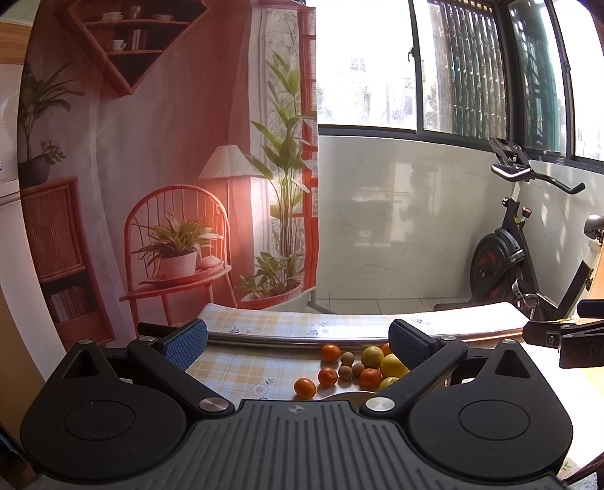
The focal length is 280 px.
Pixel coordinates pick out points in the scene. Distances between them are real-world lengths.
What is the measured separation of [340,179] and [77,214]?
4.150ft

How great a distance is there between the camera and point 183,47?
72.2 cm

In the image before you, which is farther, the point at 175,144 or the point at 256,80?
the point at 256,80

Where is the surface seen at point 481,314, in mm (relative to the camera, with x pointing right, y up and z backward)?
(525, -169, -663)

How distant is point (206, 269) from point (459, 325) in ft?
2.882

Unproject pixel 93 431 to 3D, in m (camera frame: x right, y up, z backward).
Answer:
(-0.045, -0.039, -0.041)

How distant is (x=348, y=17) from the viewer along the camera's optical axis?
125.8cm

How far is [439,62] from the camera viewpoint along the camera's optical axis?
1338 millimetres

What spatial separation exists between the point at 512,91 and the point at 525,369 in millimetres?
2187

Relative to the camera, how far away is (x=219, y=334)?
0.583m

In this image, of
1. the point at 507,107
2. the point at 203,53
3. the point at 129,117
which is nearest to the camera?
the point at 129,117

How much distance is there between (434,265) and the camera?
163.3 centimetres

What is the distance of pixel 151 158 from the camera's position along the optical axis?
0.797 m

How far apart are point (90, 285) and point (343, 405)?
0.974 meters

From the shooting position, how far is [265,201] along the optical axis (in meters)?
1.157

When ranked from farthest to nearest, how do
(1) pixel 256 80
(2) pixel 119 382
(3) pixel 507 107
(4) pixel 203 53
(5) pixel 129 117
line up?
1. (3) pixel 507 107
2. (1) pixel 256 80
3. (4) pixel 203 53
4. (5) pixel 129 117
5. (2) pixel 119 382

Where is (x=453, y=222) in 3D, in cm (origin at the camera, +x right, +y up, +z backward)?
(95.6, 19.9, -153.1)

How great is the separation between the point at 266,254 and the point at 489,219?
54.85 inches

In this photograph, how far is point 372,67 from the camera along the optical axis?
137.1 cm

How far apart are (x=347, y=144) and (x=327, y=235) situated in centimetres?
52.2

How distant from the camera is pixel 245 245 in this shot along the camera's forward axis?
1.145 metres

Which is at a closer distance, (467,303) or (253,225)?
(253,225)
